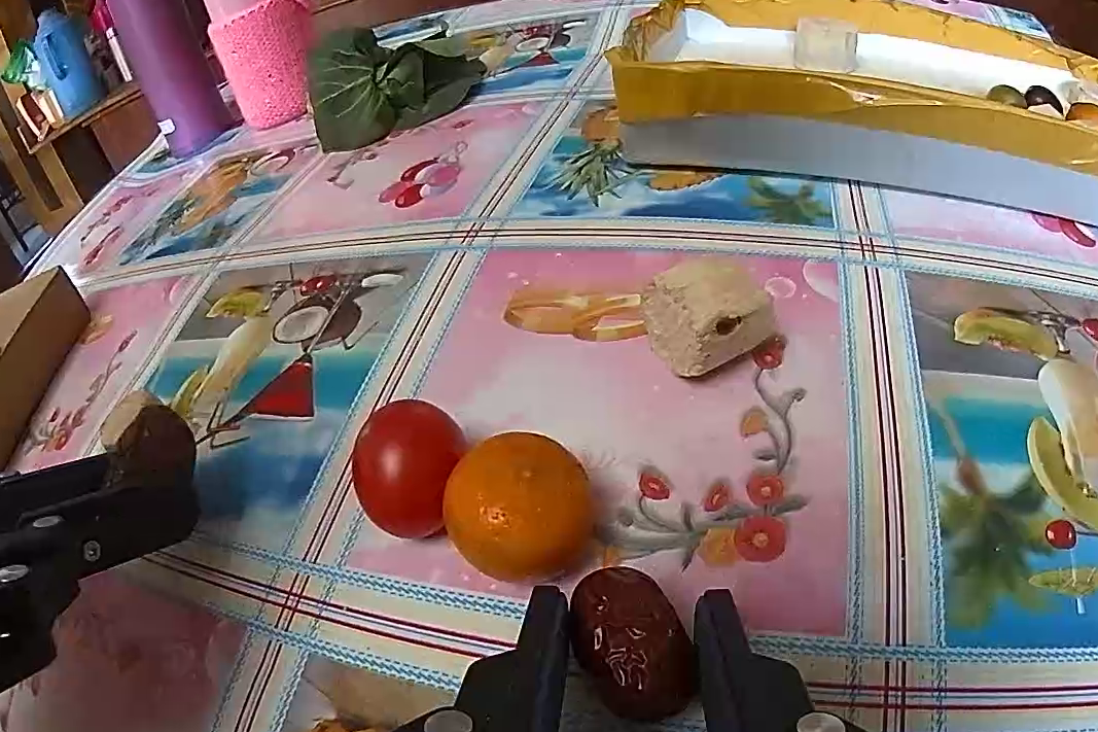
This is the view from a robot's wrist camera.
A cursor meant for the purple flask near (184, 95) was placed on the orange near (517, 499) by mistake. Which direction, as seen in this photo, corrects it: left or right?
left
If I push the purple flask from its left side, will it move toward the centre or away from the centre of the photo?
toward the centre
Cutting a taut straight cable from the camera to each object, which object, the dark fruit near (631, 642) or the purple flask, gets the shorter cable?
the dark fruit
If someone viewed this photo upside down, would the purple flask look lower than the dark fruit near (631, 642) to them?
yes
